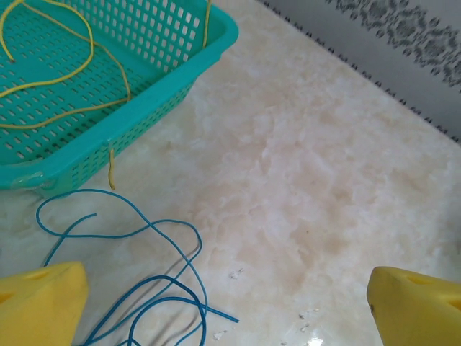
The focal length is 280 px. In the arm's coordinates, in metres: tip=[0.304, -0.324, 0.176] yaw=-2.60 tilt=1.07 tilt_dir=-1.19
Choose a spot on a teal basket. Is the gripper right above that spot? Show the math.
Teal basket: pixel (154, 36)
Spot straight below the gripper: (169, 328)
Gap right in the picture ≈ -0.059 m
Gap up in the picture ≈ 0.296 m
Picture right, in the arm's axes = (cos(yaw), sin(yaw)) = (cos(-2.60), sin(-2.60)) = (-0.857, -0.516)
Picture up, in the arm's axes = (-sin(yaw), cos(yaw)) = (0.516, -0.857)
Move = gap right * picture right + gap up * picture up = -0.059 * (-0.857, -0.516) + 0.296 * (0.516, -0.857) = (0.203, -0.223) m
New position = tip + move = (0.304, -0.324) + (0.203, -0.223) = (0.507, -0.547) m
Length of the move = sqrt(0.203^2 + (-0.223)^2) = 0.302 m
Lined up (within 0.02 m)? 0.302 >= 0.02, so no
